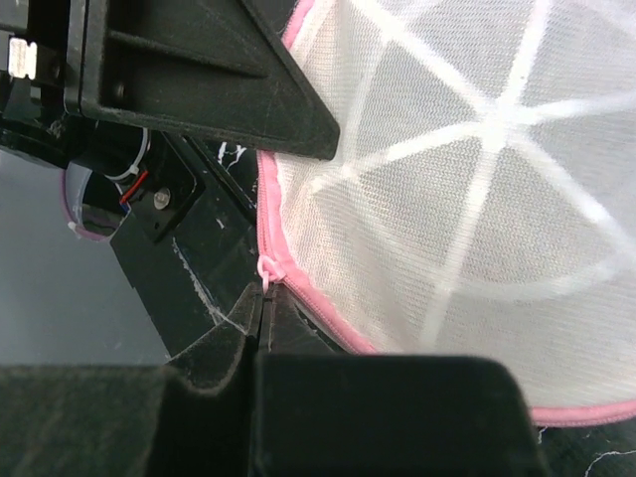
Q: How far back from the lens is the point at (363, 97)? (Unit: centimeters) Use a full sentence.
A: The point at (363, 97) appears at a camera distance of 14.1 cm.
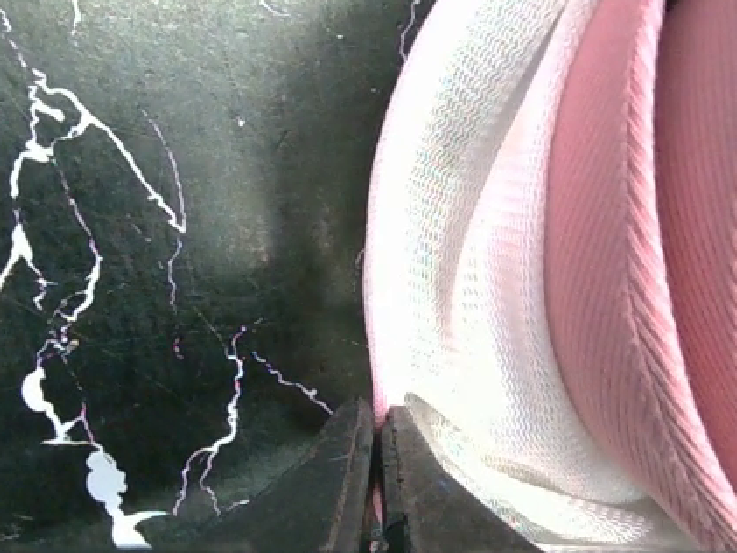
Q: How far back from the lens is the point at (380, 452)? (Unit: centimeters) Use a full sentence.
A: The point at (380, 452) appears at a camera distance of 12.4 cm.
